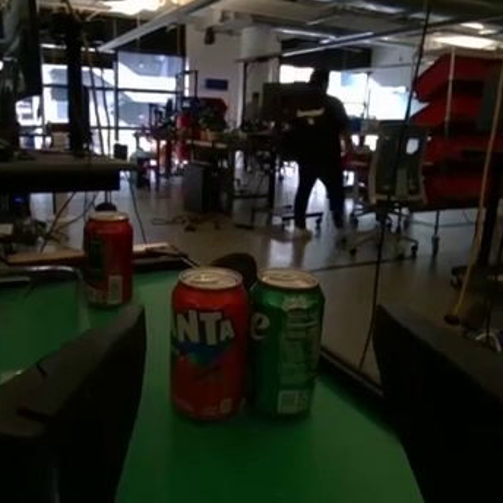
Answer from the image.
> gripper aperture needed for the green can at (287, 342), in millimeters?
58 mm
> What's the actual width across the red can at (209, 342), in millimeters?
64 mm
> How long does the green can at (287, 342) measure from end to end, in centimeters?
12.7 cm
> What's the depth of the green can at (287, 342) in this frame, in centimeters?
39.3 cm
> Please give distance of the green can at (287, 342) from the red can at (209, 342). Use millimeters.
64 mm
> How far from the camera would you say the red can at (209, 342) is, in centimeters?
38.7 cm
